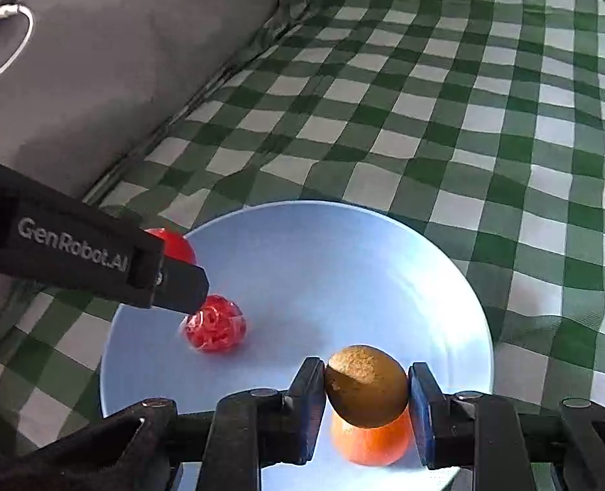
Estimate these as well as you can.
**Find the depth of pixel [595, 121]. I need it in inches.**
~14.0 inches

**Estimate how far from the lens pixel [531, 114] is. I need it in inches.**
~14.5 inches

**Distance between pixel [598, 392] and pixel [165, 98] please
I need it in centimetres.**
~37.5 centimetres

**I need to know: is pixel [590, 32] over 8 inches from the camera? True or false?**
true

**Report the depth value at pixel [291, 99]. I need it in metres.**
~0.415 metres

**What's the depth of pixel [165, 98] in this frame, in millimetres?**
~382 millimetres

